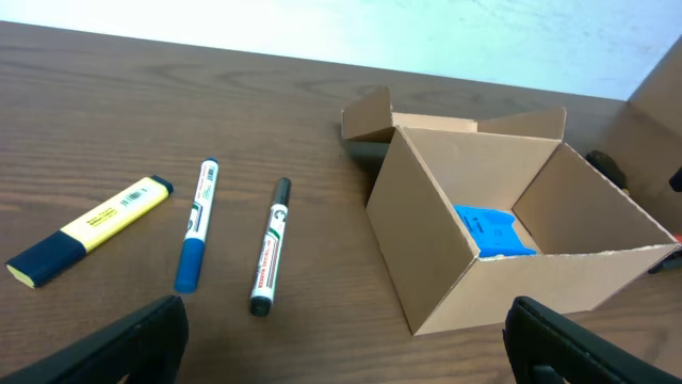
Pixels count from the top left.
Q: Are the gripper fingertips closer than 350 mm to the blue marker near (199,214)?
A: Yes.
Q: left or right for the black cap near (282,190)
Reply in plain English.
A: For alignment with the black cap near (282,190), the direction of travel is left.
Q: Tool tip moves 100 mm along its heading. Still short of the black cap near (282,190) afterwards?
A: Yes.
